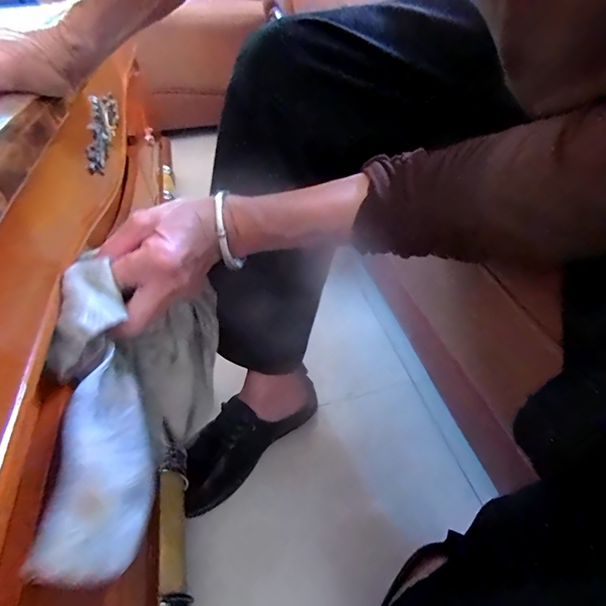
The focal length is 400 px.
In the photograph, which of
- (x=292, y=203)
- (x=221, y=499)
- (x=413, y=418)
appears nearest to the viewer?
(x=292, y=203)

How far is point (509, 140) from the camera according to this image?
279 millimetres

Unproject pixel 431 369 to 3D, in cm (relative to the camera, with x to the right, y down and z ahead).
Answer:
(19.5, 10.1, 60.2)

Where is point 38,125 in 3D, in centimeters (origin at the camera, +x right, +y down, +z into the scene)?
(-21.3, -14.3, 31.8)

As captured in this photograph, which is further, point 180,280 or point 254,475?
point 254,475

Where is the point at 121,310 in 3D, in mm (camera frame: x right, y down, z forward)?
(-130, 5, 282)

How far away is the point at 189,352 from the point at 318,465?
0.971 feet

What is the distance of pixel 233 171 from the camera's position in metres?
0.426

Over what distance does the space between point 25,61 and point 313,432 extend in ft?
1.786

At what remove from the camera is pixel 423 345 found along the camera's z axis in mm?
625

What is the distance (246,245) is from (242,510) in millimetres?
387

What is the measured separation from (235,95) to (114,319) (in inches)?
9.78

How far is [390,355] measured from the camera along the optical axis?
0.656m

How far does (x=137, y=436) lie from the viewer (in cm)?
26.8

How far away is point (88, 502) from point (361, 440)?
1.460ft

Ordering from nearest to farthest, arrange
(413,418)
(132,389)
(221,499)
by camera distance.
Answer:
(132,389) < (221,499) < (413,418)

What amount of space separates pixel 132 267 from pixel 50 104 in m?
0.173

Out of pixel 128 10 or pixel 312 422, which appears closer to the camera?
pixel 128 10

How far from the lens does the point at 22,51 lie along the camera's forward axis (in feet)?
1.004

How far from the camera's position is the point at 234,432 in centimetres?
52.6

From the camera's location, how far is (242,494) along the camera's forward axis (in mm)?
553

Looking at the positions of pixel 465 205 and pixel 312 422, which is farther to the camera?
pixel 312 422

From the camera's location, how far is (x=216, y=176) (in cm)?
42.0
